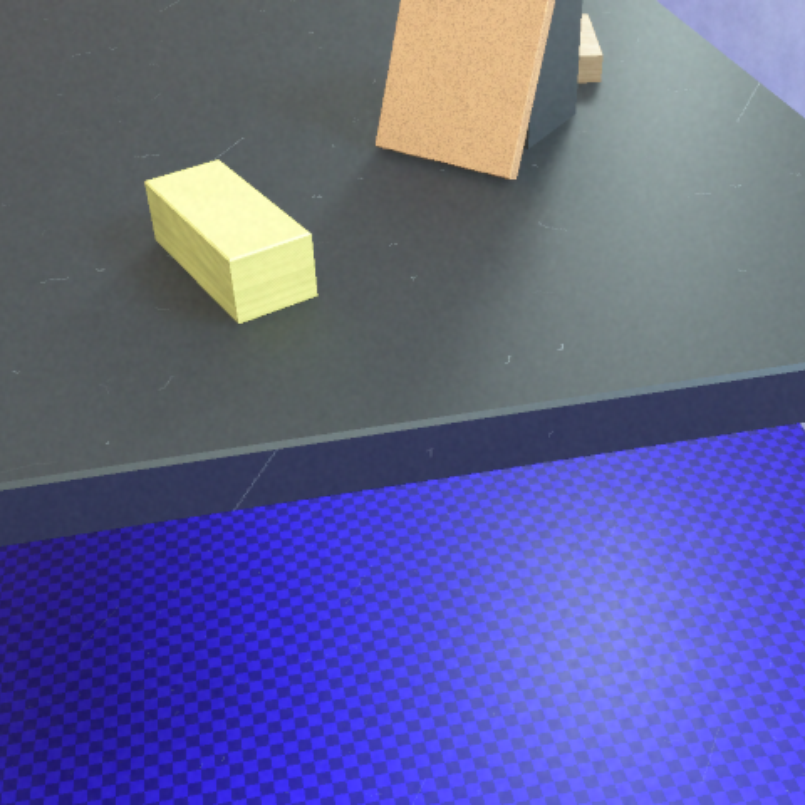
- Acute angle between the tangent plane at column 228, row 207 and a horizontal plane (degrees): 0
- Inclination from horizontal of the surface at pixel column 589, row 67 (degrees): 90
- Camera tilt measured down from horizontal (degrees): 37
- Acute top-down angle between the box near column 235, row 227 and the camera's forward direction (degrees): 31
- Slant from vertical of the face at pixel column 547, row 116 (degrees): 0
